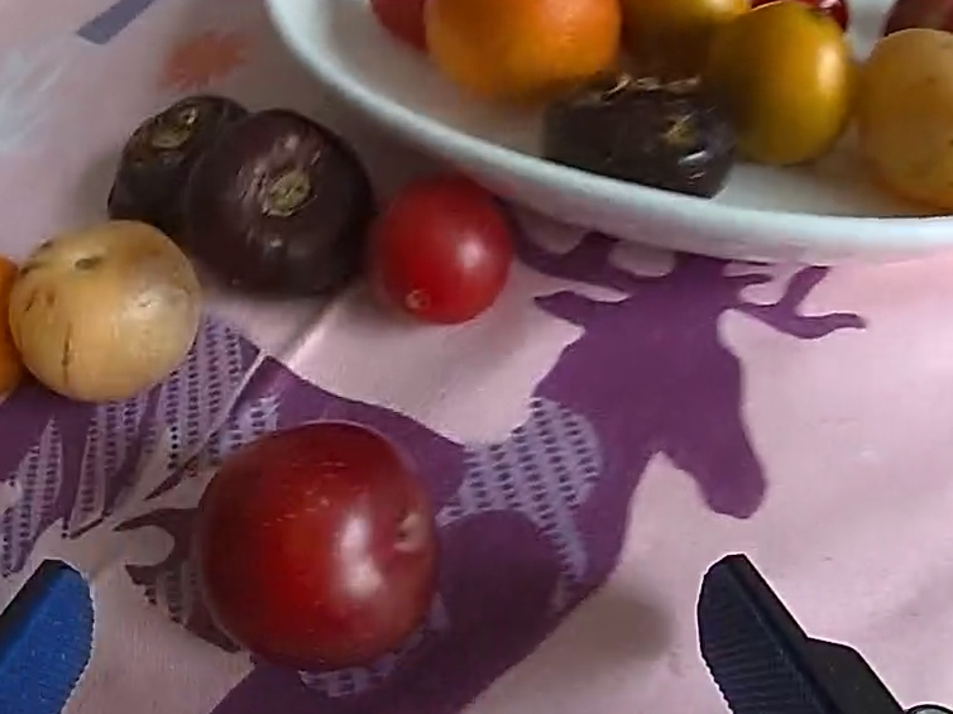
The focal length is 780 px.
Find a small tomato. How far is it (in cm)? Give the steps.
Location: (440, 245)
Endpoints: (377, 220), (507, 281)
Span in pixels = sqrt((507 - 377)^2 + (281 - 220)^2) = 144 px
Actual span ≈ 2.7 cm
Depth = focal length * actual span / span in pixels = 780 * 2.7 / 144 = 14.6 cm
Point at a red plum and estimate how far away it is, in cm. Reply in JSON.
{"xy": [317, 544], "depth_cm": 10.6}
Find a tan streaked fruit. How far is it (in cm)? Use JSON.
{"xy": [105, 311], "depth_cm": 14.0}
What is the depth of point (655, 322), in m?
0.15
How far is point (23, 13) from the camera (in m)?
0.29
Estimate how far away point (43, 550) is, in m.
0.14
